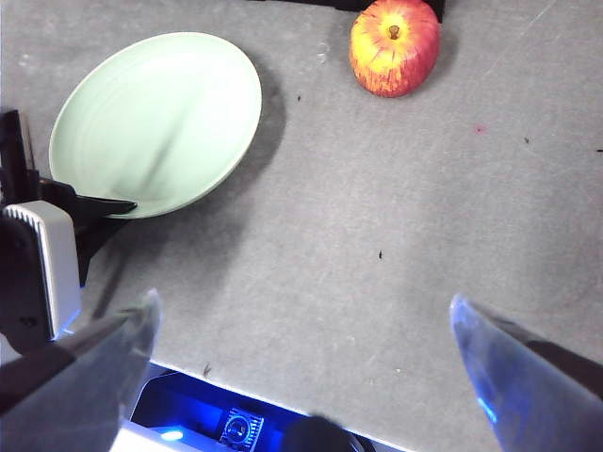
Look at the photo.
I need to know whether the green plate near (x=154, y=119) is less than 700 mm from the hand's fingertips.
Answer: yes
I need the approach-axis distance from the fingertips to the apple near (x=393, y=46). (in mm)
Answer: Close to 228 mm.
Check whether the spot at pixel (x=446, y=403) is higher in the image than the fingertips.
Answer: No.
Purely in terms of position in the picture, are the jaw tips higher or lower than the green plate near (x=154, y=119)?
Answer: The jaw tips are lower in the picture.
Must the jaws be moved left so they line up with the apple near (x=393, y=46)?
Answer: no
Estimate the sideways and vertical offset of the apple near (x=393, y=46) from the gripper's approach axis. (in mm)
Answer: It's 63 mm right and 81 mm up in the gripper's frame.
